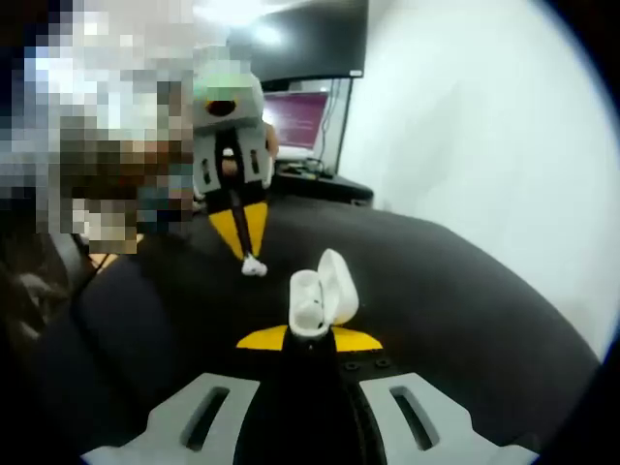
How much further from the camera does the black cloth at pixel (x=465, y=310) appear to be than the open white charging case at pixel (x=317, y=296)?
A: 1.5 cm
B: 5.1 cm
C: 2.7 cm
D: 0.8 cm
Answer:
B
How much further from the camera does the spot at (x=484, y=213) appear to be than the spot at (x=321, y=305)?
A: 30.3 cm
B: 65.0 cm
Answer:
A
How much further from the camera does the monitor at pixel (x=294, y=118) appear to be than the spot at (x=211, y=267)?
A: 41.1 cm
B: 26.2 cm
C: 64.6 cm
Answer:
A
